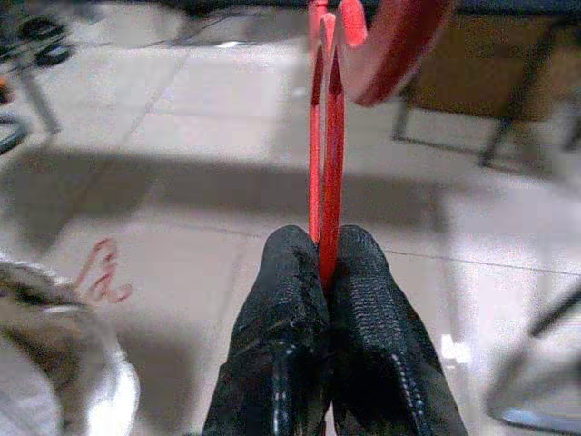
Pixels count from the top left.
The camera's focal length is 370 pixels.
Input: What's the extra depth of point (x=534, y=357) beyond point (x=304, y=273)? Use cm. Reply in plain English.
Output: by 71.2 cm
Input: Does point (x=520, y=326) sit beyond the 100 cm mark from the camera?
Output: No
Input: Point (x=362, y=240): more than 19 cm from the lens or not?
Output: No
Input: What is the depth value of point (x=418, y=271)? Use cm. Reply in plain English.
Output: Close to 89.8 cm.
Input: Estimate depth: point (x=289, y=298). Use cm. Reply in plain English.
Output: 6.2 cm.
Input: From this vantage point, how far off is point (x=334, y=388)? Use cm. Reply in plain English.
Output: I'd say 6.3 cm.
